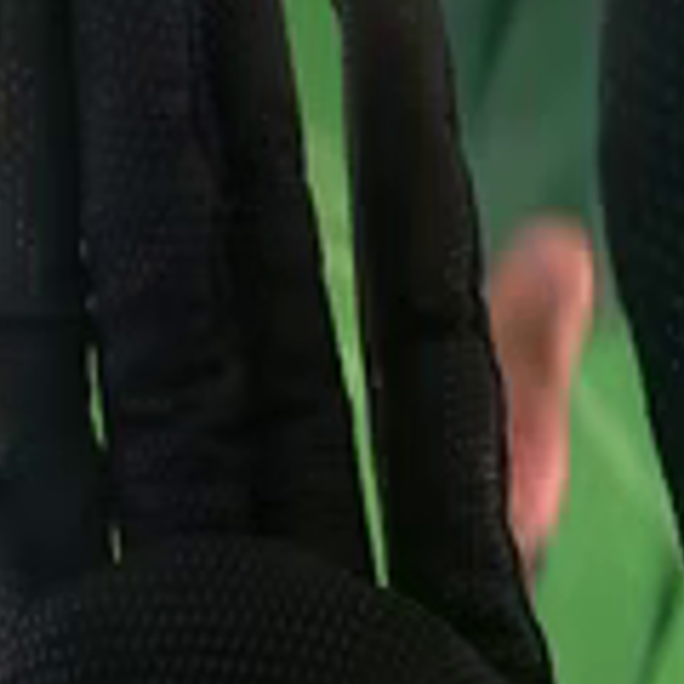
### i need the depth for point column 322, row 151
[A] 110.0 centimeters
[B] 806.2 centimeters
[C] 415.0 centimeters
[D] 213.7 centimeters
A

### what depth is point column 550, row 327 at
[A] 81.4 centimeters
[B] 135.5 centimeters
A

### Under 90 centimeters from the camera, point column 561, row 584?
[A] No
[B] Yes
A

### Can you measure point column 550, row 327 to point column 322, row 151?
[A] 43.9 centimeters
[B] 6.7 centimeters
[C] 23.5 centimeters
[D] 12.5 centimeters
A

